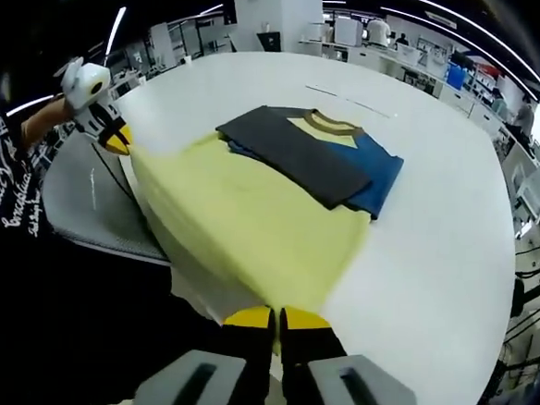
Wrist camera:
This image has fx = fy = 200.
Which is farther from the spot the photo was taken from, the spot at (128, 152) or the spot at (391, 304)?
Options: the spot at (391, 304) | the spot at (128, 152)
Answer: the spot at (128, 152)
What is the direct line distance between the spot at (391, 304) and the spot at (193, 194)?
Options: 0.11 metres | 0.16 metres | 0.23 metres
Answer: 0.23 metres
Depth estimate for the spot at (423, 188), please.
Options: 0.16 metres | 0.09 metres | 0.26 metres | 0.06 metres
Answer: 0.26 metres
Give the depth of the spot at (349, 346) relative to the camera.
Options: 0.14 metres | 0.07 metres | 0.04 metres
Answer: 0.14 metres
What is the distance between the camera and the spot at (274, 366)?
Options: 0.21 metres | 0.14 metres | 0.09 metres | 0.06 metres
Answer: 0.14 metres
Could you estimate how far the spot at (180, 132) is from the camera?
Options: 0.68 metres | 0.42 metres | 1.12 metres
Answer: 0.42 metres
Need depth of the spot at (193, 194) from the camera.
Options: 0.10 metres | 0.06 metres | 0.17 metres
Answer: 0.17 metres
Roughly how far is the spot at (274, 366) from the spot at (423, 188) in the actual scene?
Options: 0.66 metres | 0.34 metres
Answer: 0.34 metres
